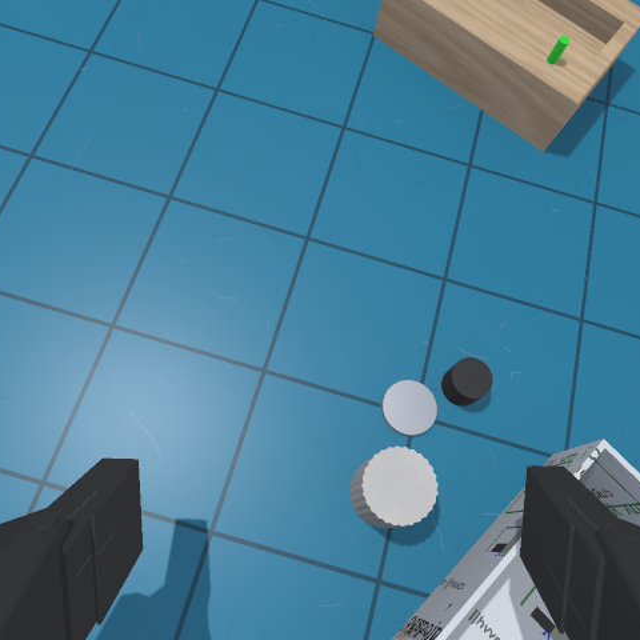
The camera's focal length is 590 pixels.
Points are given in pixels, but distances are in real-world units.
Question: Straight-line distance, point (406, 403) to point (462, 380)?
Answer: 0.021 meters

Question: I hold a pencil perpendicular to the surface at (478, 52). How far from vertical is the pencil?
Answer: 90 degrees

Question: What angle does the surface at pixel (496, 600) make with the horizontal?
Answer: 0 degrees

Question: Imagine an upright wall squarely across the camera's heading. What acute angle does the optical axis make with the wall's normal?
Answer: 69 degrees

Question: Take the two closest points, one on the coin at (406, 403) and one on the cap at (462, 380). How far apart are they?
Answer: 0.004 meters

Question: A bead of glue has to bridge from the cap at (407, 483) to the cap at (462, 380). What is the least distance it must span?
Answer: 0.029 meters

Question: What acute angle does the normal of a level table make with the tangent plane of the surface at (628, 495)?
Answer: 0 degrees

